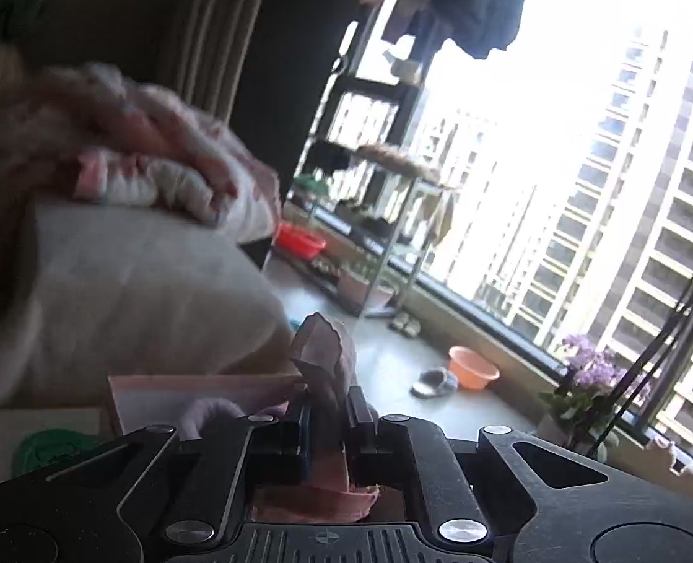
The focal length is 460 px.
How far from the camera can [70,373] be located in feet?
1.09

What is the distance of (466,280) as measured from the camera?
2.49m

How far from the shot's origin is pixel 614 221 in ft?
6.48

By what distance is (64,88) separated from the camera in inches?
18.76

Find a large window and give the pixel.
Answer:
[603,199]

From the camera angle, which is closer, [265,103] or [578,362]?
[265,103]

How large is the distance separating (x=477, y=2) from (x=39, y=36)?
1558 millimetres

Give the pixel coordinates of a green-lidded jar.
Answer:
(52, 449)

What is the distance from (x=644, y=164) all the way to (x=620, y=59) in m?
0.54

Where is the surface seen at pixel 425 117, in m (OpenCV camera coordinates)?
(0.462, -0.948, 2.565)

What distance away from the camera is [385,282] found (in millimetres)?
2440

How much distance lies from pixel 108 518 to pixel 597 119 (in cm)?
245.3

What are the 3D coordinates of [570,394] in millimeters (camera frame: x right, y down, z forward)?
(880, 438, 1639)

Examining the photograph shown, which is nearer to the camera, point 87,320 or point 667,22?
point 87,320

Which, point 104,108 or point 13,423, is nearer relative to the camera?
point 13,423

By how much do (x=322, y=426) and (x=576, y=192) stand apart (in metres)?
2.35

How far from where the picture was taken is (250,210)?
60.0 cm

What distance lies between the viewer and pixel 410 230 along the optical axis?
234.2cm

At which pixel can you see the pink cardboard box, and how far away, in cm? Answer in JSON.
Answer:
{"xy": [176, 403], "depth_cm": 35.3}

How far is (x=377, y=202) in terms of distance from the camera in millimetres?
2684
